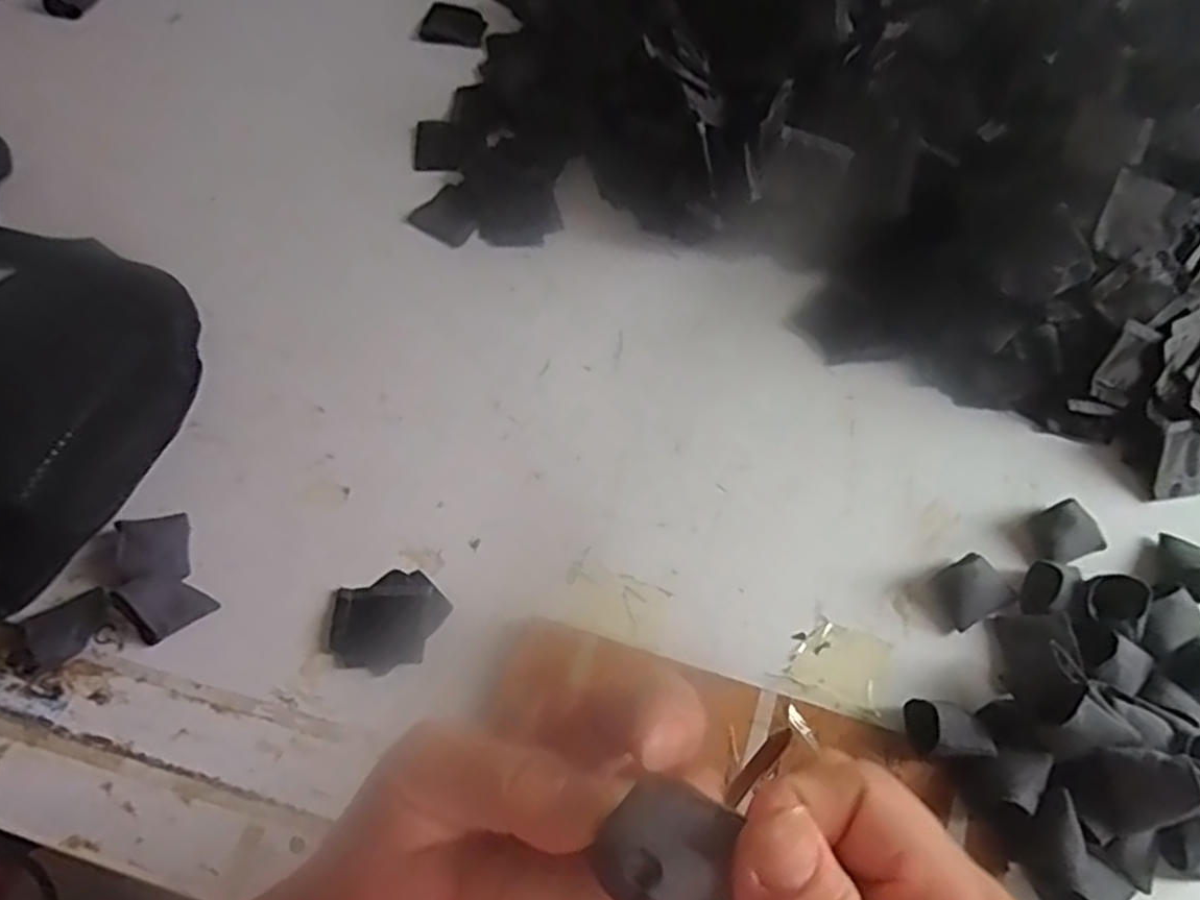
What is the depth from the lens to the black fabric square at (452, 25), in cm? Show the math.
Opposite edges: (421, 19), (486, 30)
Physical span parallel to the image plane ~ 5.7 cm
Span in the image = sqrt((486 - 421)**2 + (30 - 19)**2) = 66 px
Focal length ~ 780 px
Distance = focal length * physical span / span in the image = 780 * 5.7 / 66 = 67.4 cm
